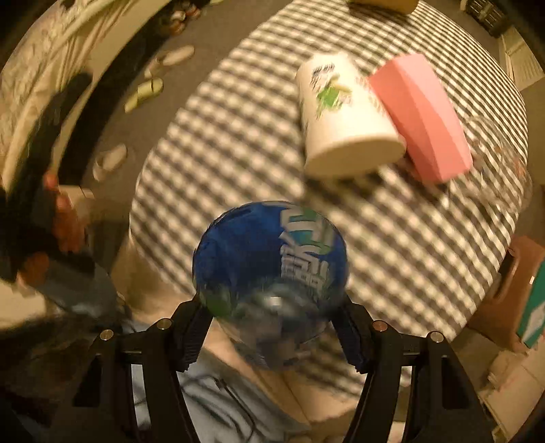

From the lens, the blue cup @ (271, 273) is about 0.077 metres away.
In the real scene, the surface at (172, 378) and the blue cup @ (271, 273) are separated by 0.051 metres, point to point.
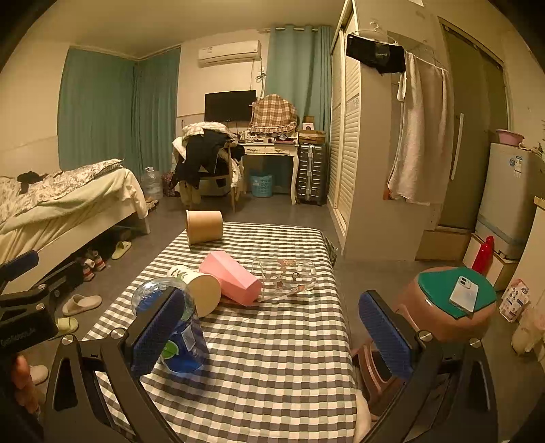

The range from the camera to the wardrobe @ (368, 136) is 1.065 metres.
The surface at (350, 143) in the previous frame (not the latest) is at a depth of 0.099 metres.
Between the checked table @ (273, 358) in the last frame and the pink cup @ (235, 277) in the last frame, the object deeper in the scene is the pink cup.
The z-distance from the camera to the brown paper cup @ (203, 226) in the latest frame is 0.480 metres.
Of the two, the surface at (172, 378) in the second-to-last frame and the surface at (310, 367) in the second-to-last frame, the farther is the surface at (310, 367) in the second-to-last frame.
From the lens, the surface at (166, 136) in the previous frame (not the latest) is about 0.188 metres away.
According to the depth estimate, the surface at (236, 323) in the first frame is 0.081 metres from the camera.
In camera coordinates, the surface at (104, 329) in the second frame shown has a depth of 0.225 metres.
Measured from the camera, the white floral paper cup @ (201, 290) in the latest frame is 0.282 metres away.
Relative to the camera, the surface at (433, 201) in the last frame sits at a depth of 1.131 metres.
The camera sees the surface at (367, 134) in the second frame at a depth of 1.060 metres.
